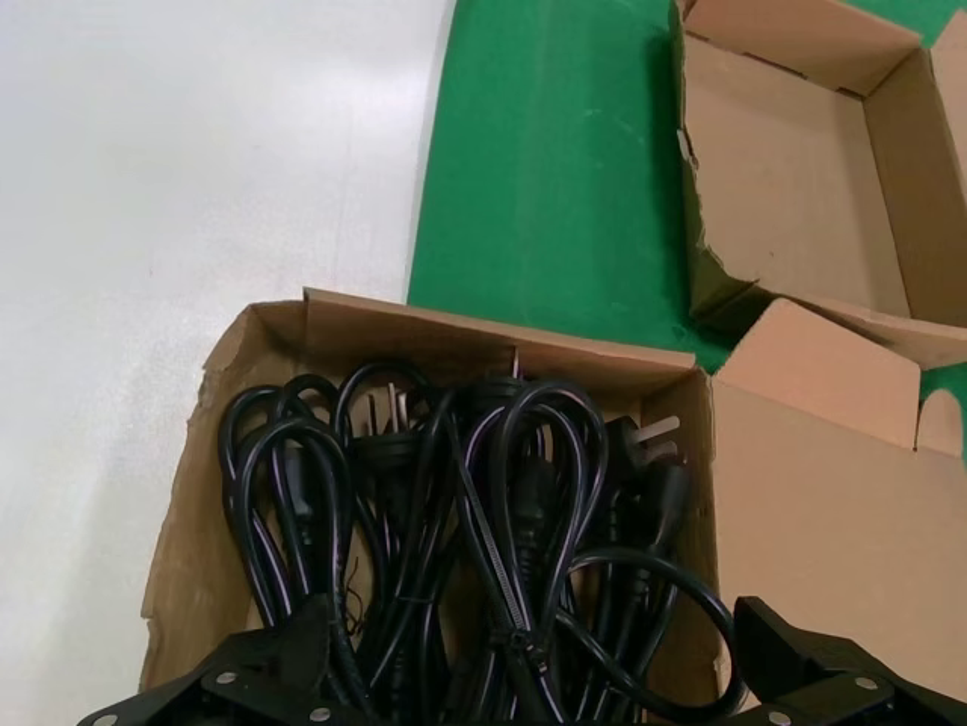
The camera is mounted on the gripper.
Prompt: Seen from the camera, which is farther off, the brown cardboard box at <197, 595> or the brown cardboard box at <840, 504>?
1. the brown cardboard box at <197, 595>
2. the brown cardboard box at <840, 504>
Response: 2. the brown cardboard box at <840, 504>

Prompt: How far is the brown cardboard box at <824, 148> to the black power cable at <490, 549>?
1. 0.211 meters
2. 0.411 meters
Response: 2. 0.411 meters

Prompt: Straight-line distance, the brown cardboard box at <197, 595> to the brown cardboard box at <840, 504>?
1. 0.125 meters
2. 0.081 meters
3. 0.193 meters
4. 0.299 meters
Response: 4. 0.299 meters

